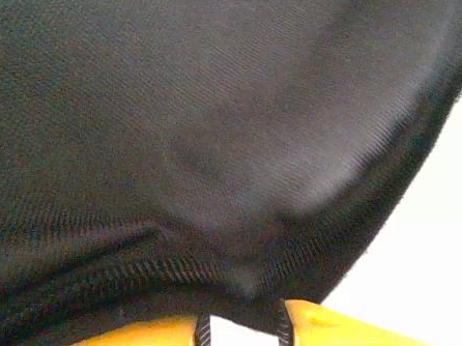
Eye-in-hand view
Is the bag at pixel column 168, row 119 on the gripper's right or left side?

left

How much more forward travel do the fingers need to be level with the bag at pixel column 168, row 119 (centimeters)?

5.3

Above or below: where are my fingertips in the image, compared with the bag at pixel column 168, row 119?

below

